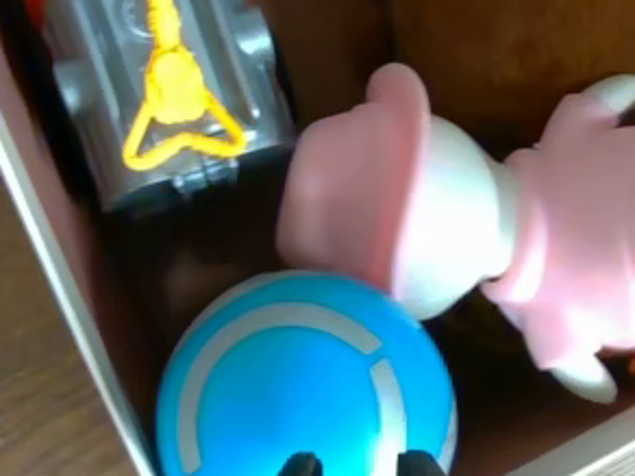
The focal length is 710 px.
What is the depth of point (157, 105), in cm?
14.4
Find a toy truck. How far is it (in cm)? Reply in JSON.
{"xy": [135, 5], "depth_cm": 14.8}
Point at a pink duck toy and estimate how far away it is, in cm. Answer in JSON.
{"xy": [599, 229], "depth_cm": 15.3}
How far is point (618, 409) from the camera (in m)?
0.160
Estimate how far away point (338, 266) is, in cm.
15.7
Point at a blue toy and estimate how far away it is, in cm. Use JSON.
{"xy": [305, 370], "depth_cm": 12.7}
